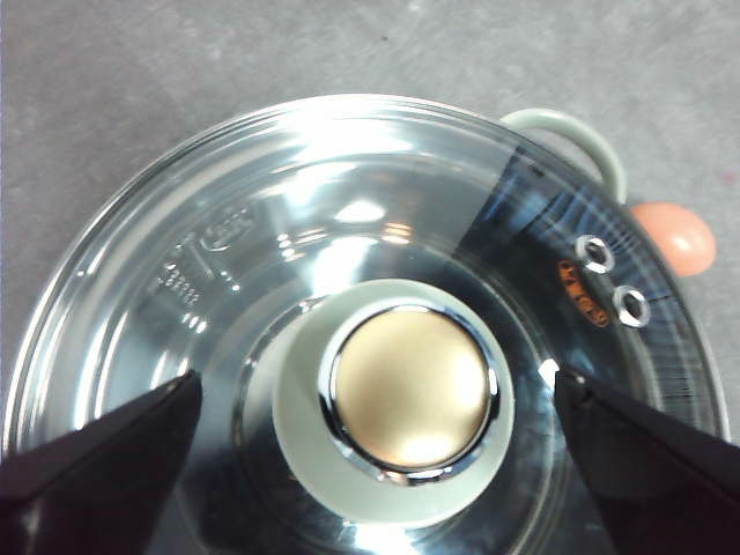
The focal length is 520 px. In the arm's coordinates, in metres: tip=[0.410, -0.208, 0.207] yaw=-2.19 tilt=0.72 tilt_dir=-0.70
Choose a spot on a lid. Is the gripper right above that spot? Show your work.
Lid: at (227, 266)
Going straight down, the gripper lands at: (378, 384)
Offset right in the picture ≈ -0.060 m
Offset up in the picture ≈ 0.064 m
Picture right, in the arm's axes = (cos(yaw), sin(yaw)) = (cos(-2.19), sin(-2.19)) = (-0.580, -0.814)
Picture up, in the arm's axes = (-sin(yaw), cos(yaw)) = (0.814, -0.580)
Move = offset right × picture right + offset up × picture up = -0.060 × (-0.580, -0.814) + 0.064 × (0.814, -0.580) = (0.087, 0.012) m
New position = tip + move = (0.410, -0.208) + (0.087, 0.012) = (0.497, -0.196) m
Distance to move = √(0.087² + 0.012²) = 0.088 m
Lined up (within 0.02 m)? 0.088 ≥ 0.02, so no
